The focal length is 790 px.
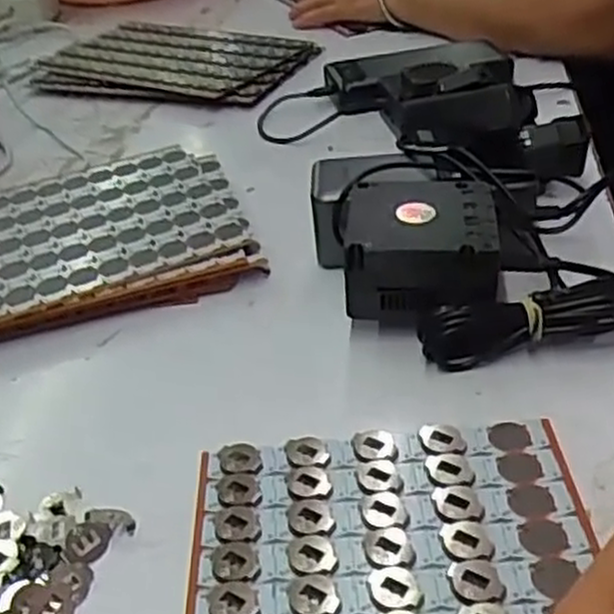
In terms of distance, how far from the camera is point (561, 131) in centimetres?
49.9

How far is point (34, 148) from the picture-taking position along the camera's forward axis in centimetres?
68.7

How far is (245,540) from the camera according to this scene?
12.47 inches

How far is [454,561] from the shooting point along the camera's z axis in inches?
11.74

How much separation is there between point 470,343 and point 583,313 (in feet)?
0.18

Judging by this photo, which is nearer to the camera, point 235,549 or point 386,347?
point 235,549

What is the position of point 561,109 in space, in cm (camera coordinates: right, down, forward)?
(21.1, -16.4, 65.0)

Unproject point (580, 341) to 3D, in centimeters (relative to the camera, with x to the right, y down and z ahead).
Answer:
(13.8, 1.8, 39.7)

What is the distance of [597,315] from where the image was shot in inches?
14.91

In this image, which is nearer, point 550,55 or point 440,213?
point 440,213

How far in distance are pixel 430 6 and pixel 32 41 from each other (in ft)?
1.50

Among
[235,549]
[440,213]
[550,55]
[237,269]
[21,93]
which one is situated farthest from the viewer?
[21,93]

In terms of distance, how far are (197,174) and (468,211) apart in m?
0.23

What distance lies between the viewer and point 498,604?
11.12 inches

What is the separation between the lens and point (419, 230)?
1.303 feet

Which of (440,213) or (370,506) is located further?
(440,213)

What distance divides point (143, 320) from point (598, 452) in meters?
0.25

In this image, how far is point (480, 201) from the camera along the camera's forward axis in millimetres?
413

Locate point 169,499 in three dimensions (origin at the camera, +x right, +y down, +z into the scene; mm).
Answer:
(-60, 84, 346)

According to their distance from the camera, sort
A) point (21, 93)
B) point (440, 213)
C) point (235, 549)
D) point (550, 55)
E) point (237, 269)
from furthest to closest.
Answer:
point (21, 93) > point (550, 55) > point (237, 269) > point (440, 213) > point (235, 549)

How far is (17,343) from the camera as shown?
0.44m

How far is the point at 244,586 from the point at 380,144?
41.4cm

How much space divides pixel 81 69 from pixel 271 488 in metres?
0.61
